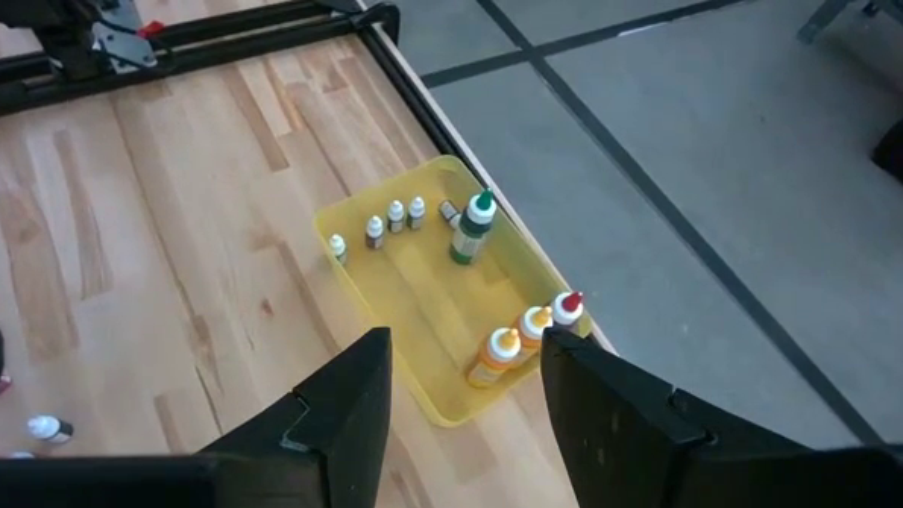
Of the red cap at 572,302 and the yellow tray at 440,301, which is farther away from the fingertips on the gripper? the yellow tray
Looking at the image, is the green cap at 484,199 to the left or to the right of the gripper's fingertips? right
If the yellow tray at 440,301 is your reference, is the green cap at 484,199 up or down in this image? up
